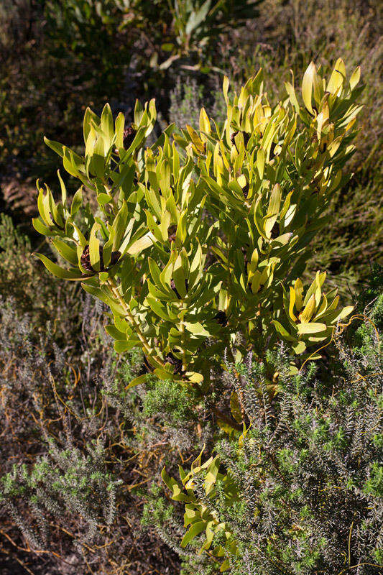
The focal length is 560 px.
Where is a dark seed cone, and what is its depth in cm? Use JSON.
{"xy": [88, 260], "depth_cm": 81.7}
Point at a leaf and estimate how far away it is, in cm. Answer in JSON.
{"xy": [308, 86], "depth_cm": 97.2}
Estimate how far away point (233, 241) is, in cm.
99.4
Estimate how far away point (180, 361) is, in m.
1.009
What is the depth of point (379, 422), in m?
0.872
